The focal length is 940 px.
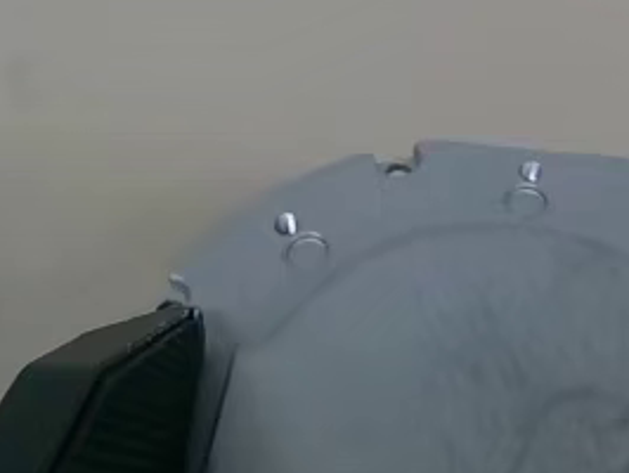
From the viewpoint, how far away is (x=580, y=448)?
0.084 m

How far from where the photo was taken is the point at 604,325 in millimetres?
91

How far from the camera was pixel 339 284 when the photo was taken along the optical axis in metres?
0.098

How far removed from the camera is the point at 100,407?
0.072 m

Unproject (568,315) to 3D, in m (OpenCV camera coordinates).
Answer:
(0.025, 0.008, 0.091)

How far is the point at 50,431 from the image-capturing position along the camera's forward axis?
0.069 m

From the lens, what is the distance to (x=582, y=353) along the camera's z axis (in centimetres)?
8.9

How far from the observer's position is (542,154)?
0.107 meters

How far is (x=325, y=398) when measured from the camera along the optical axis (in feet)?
0.300

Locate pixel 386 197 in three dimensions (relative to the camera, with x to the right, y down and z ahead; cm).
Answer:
(0.8, -0.4, 10.5)

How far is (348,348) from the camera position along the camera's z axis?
9.4 centimetres

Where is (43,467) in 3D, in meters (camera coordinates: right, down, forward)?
(-0.018, 0.016, 0.066)
